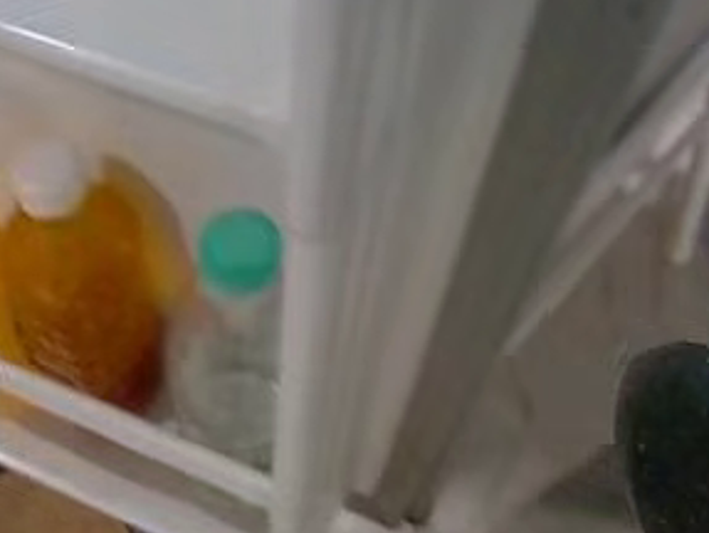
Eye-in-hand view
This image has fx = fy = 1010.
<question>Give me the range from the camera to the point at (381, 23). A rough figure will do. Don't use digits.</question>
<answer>twenty-three centimetres</answer>
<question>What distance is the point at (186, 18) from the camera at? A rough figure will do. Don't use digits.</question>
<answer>twenty-three centimetres</answer>
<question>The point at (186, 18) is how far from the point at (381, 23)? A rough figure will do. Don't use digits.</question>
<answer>four centimetres</answer>
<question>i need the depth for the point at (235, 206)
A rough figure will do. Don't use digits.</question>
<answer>thirty-seven centimetres</answer>
